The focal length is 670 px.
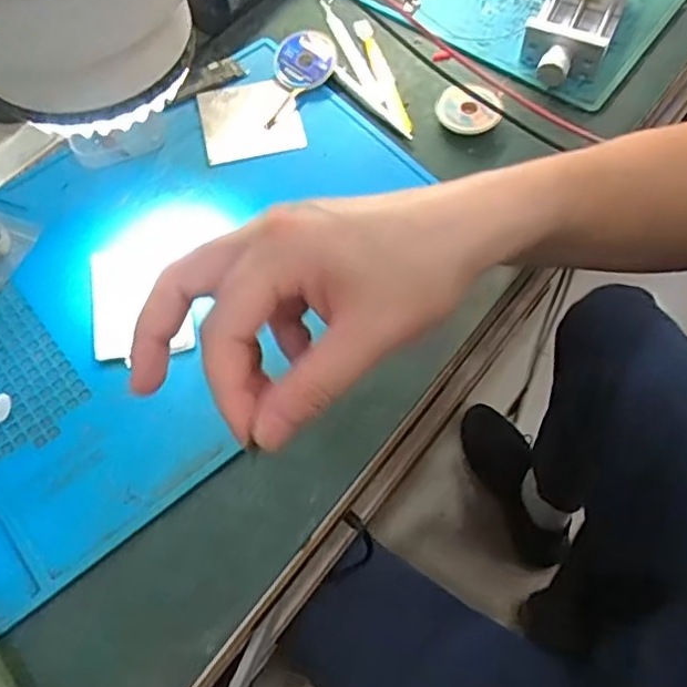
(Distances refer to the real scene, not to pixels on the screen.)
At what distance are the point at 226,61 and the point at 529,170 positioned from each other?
297 mm

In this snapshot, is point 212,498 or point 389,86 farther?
point 389,86

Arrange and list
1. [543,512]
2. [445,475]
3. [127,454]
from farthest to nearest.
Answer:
[445,475], [543,512], [127,454]

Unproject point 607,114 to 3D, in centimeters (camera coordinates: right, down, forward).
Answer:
(18.5, -16.0, 46.0)

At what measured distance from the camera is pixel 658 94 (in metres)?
0.475

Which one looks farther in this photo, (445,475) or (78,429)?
(445,475)

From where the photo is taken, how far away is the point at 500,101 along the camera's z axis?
43.6 cm

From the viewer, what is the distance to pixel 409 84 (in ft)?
1.568

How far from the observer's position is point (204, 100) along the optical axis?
475 mm

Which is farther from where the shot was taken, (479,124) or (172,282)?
(479,124)

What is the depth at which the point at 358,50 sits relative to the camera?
0.491 metres

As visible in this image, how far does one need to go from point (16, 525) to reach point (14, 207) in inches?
8.08

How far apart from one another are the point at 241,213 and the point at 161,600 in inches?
9.26

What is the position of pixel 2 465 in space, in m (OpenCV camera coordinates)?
(-0.182, 0.065, 0.365)

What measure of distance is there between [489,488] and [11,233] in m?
0.842

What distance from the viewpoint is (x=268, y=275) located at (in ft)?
0.793

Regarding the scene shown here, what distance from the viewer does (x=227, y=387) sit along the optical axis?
0.251 m

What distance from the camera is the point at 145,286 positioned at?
1.327 feet

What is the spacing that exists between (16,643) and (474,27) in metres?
0.491

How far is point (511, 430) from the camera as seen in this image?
1077 millimetres

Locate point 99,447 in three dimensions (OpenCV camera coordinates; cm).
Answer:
(-13.2, 5.6, 36.8)

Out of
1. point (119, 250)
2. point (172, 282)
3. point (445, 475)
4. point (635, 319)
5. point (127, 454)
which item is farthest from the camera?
point (445, 475)

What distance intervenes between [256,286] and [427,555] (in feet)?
2.875
